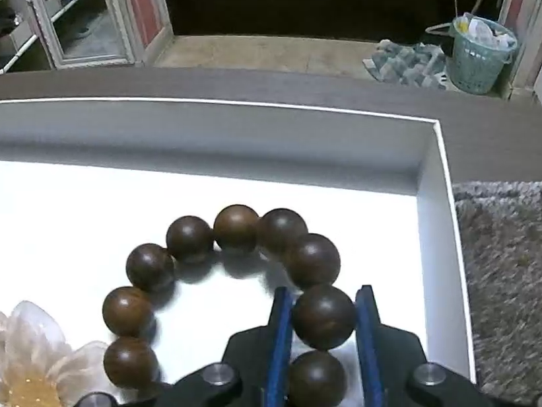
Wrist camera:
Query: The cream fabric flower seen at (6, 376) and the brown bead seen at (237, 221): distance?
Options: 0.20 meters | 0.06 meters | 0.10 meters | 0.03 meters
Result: 0.10 meters
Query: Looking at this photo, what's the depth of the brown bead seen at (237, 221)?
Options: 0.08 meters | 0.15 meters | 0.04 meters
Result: 0.15 meters
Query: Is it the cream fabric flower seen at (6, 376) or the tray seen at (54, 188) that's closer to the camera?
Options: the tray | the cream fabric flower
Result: the cream fabric flower
